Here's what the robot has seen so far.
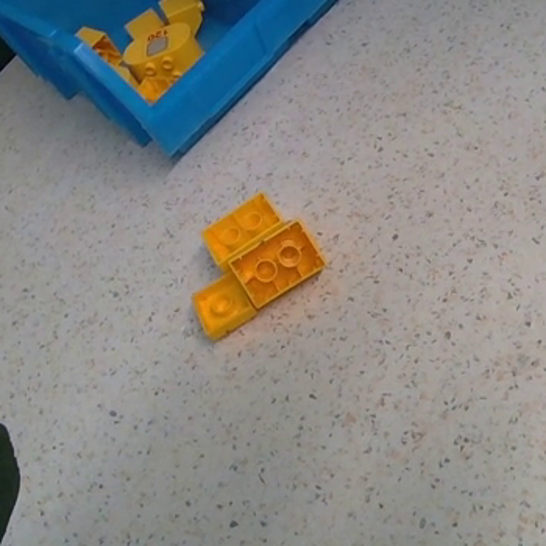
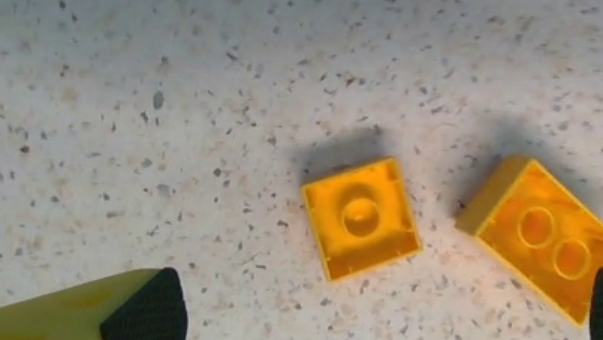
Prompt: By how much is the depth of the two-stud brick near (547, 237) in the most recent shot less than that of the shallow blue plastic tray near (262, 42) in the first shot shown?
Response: 10.3 inches

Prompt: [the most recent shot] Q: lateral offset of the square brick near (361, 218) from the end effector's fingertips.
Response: 0.3 inches left

